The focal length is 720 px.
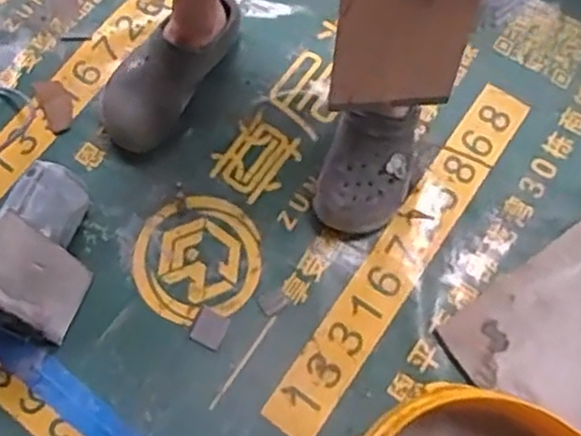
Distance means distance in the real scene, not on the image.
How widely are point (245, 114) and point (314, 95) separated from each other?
0.100 metres

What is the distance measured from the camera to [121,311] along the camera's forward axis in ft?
2.913

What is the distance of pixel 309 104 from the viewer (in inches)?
39.63

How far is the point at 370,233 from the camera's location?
95.4 centimetres

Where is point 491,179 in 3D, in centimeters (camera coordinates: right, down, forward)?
(25.5, -5.5, 100.3)

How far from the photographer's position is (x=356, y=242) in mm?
951

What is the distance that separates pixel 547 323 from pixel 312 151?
0.350 m

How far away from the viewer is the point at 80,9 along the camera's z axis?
1.011 m

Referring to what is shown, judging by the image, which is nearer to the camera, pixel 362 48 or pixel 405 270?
pixel 362 48

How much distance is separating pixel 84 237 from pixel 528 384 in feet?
1.830

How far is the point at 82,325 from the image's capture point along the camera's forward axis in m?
0.874

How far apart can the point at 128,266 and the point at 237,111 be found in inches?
10.28

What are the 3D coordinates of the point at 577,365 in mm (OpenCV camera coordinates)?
(325, 167, 931)

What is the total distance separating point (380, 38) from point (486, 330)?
1.700 ft

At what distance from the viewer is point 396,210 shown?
0.952 metres

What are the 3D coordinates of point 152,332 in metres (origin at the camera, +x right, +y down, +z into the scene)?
(-0.174, 0.140, 0.888)

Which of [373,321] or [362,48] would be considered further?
[373,321]

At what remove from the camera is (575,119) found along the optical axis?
1.051 metres

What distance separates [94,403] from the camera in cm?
84.8

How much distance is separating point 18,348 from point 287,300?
33.6 cm
